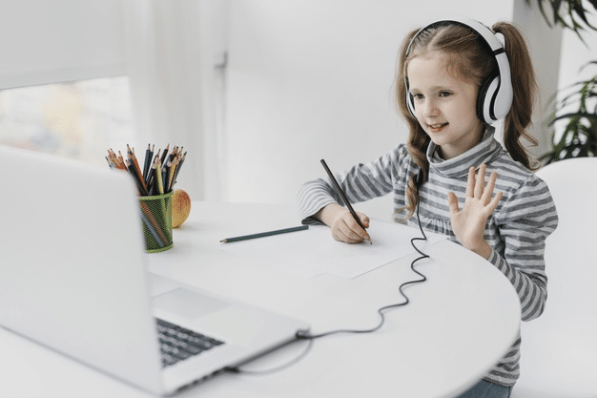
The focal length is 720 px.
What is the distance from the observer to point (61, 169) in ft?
2.32

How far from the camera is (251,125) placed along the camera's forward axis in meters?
2.79

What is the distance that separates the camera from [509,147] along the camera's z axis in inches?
58.6

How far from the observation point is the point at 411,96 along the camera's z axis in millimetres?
1482

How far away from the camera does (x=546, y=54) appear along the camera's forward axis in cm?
237

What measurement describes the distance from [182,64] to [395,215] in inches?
40.3

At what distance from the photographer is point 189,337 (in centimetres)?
83

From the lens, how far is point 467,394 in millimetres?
1216

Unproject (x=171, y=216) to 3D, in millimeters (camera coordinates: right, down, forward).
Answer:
(-217, 29, 1221)

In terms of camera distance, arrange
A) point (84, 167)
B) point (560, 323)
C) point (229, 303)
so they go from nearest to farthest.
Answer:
point (84, 167)
point (229, 303)
point (560, 323)

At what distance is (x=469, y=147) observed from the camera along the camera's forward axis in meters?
1.48

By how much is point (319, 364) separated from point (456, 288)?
0.32 m

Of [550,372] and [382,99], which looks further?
[382,99]

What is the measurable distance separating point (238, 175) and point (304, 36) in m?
0.65

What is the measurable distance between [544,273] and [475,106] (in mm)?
346

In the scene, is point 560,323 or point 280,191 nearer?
point 560,323

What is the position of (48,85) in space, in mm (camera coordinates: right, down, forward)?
(-735, -333, 2107)

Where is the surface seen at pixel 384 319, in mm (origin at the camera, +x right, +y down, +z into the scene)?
(111, 154, 920)

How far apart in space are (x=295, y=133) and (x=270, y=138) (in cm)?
12

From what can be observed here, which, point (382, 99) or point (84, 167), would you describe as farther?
point (382, 99)

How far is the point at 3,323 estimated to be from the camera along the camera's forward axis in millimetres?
895

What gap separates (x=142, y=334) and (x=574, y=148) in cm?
177

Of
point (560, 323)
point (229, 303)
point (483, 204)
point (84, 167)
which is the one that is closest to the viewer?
point (84, 167)
